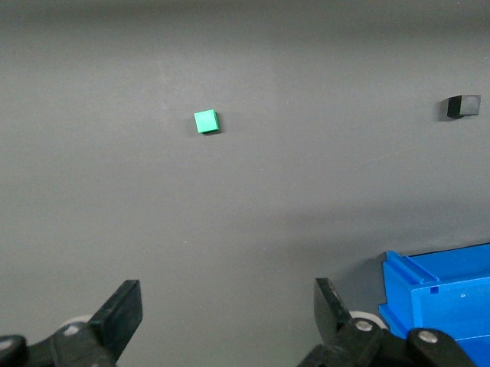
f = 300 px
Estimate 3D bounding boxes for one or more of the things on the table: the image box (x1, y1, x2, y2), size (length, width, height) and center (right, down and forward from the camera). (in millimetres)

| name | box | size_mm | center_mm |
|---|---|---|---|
| black cube | [447, 95, 481, 119] | [47, 38, 19] | [408, -143, 546] |

